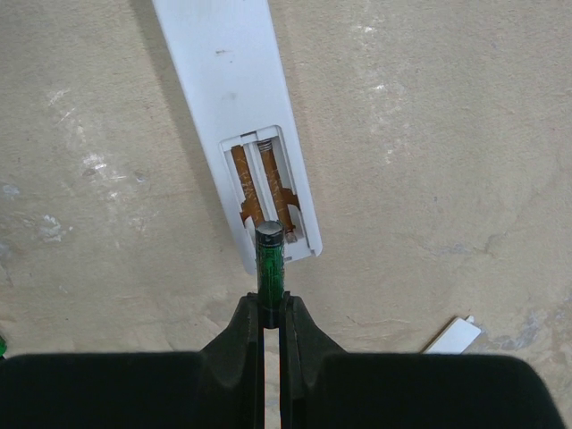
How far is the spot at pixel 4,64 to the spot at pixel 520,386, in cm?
16.9cm.
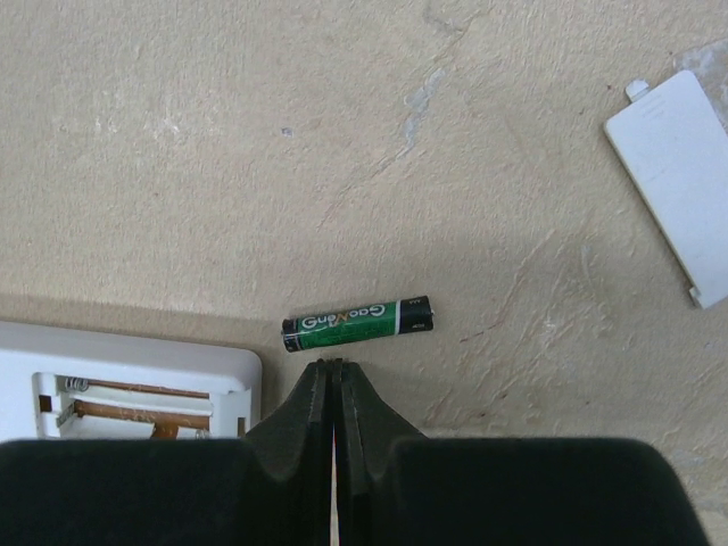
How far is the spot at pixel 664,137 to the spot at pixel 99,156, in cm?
15.3cm.
